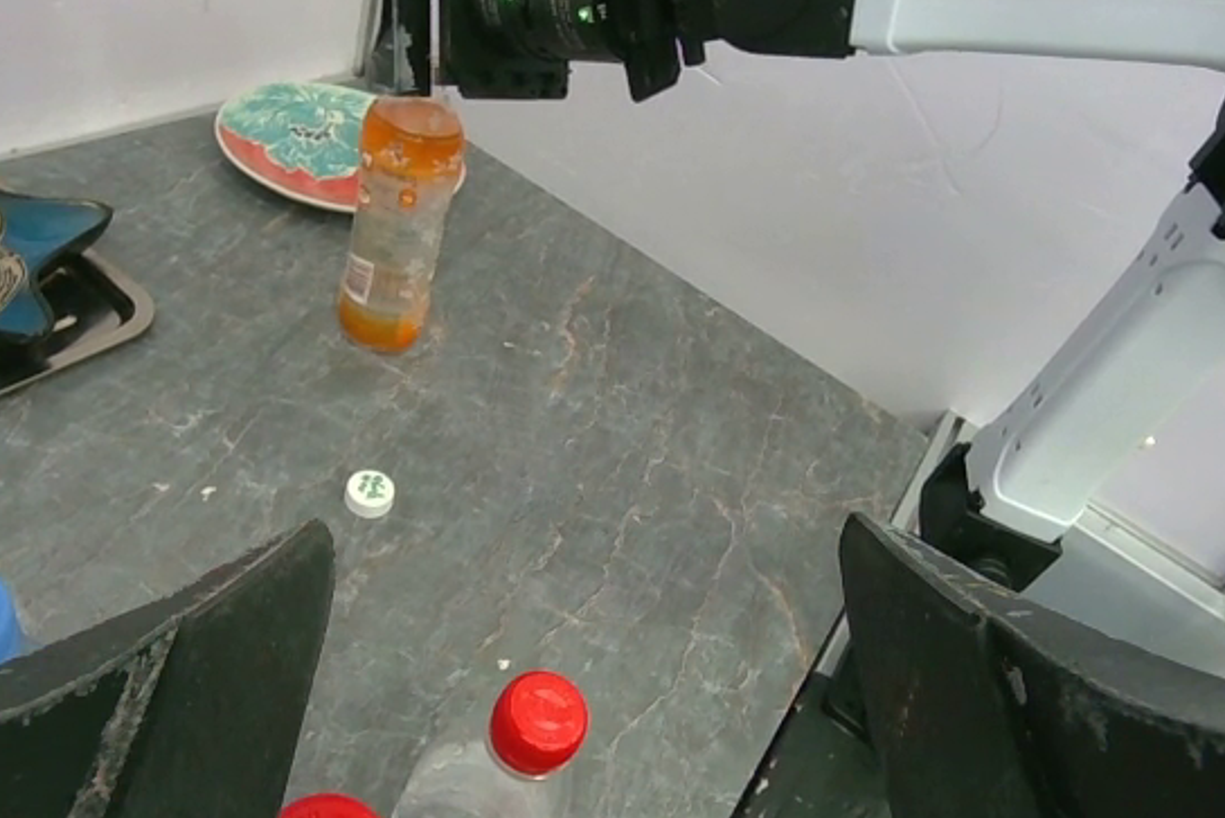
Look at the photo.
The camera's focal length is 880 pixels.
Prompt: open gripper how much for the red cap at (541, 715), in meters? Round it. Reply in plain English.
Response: A grasp on the red cap at (541, 715) requires a jaw opening of about 0.03 meters.

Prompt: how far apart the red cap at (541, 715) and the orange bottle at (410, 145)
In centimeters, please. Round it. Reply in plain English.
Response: distance from the red cap at (541, 715) to the orange bottle at (410, 145) is roughly 38 centimeters

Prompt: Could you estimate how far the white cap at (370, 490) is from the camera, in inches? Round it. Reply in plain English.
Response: From the viewpoint of this photo, the white cap at (370, 490) is 22 inches away.

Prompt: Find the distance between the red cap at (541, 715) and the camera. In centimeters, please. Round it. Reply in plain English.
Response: Measured from the camera, the red cap at (541, 715) is 29 centimeters away.

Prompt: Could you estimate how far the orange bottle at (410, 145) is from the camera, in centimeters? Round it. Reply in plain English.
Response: The z-distance from the camera to the orange bottle at (410, 145) is 54 centimeters.

